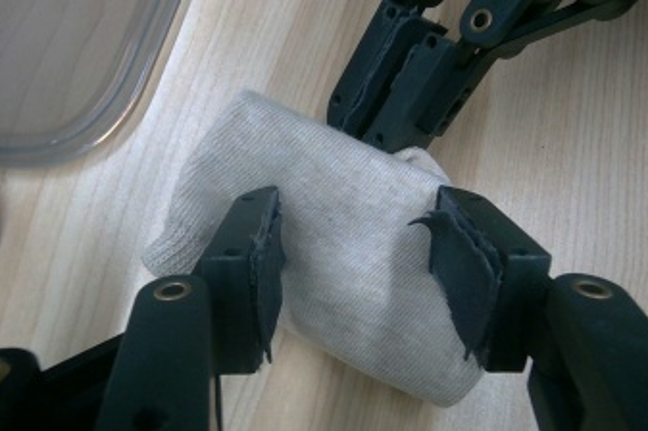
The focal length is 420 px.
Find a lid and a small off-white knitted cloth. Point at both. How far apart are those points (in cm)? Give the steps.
Lid: pixel (39, 64), depth: about 14.8 cm
Small off-white knitted cloth: pixel (364, 297), depth: about 10.3 cm
Gap across the image: about 13.6 cm
Depth gap = 14.8 - 10.3 = 4.5 cm
Distance = sqrt(gap across the image^2 + depth gap^2) = sqrt(13.6^2 + 4.5^2) = 14.3 cm
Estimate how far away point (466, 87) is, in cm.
10.6
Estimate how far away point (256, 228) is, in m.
0.083
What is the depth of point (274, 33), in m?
0.152
